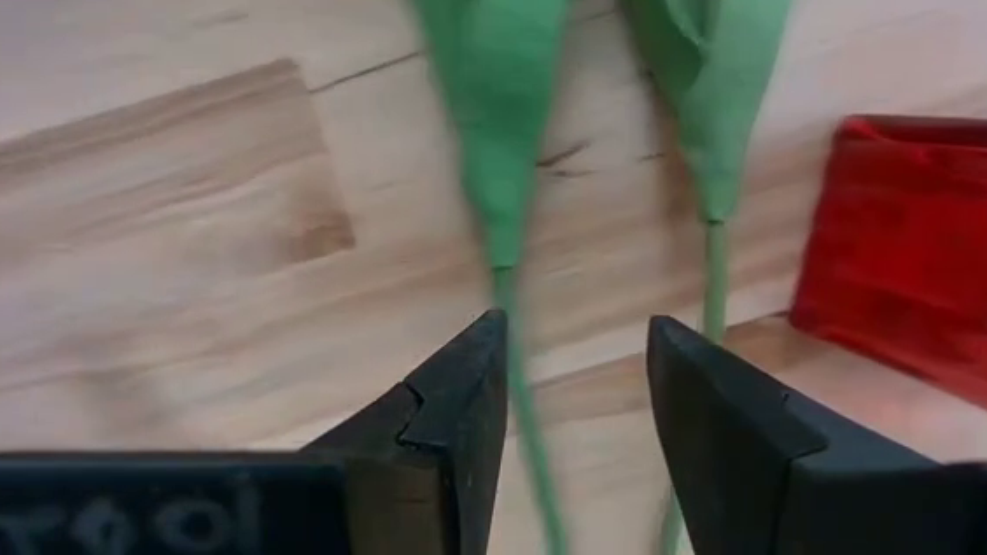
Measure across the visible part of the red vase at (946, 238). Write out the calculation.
Physical size ~ 5.3 cm
Endpoints: (940, 385), (951, 119)
Size in the image = sqrt((951 - 940)**2 + (385 - 119)**2) = 266 px
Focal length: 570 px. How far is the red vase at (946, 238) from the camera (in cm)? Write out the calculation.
Depth = focal length * physical size / size in the image = 570 * 5.3 / 266 = 11.4 cm
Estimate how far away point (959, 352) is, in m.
0.105
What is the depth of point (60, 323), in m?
0.131
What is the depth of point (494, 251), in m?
0.129
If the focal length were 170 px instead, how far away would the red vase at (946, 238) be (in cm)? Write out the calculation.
Depth = focal length * physical size / size in the image = 170 * 5.3 / 266 = 3.4 cm
